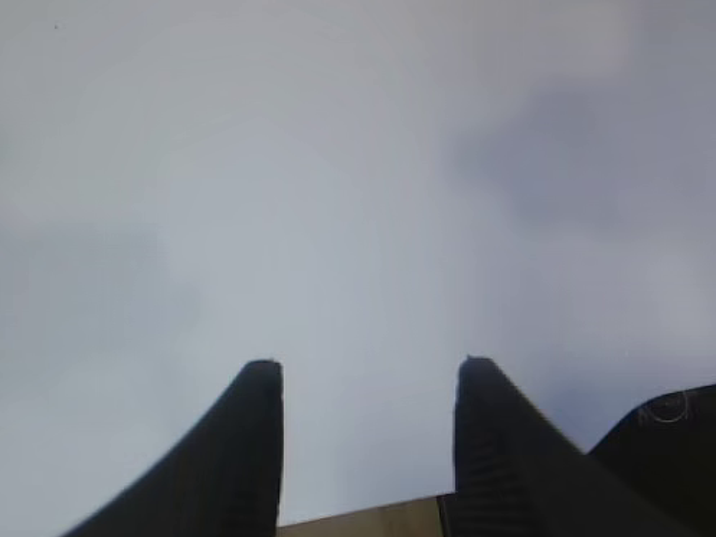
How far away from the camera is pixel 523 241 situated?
1.100 feet

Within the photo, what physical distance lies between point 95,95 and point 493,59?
7.84 inches

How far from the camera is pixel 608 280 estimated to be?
33.2cm

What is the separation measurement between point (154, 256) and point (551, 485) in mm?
292

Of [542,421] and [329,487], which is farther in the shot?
[329,487]

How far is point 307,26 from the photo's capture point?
349mm

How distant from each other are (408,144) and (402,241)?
4.7 centimetres

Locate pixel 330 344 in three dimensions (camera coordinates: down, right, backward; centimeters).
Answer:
(3.6, -1.3, -33.8)

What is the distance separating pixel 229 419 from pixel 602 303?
0.881ft

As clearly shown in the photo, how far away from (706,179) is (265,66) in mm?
218

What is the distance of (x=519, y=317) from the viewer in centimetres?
33.3

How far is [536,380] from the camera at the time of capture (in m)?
0.331

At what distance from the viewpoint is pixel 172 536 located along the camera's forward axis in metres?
0.071

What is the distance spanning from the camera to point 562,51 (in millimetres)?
340

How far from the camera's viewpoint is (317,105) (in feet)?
1.135

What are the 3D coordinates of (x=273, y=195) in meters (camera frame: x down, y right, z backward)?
(-0.036, -0.042, -0.344)

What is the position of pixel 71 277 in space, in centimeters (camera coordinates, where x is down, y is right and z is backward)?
(0.4, -14.0, -34.7)

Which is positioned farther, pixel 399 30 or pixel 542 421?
pixel 399 30

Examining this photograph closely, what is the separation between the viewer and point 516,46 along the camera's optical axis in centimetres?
34.2

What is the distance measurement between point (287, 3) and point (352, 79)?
0.171 ft
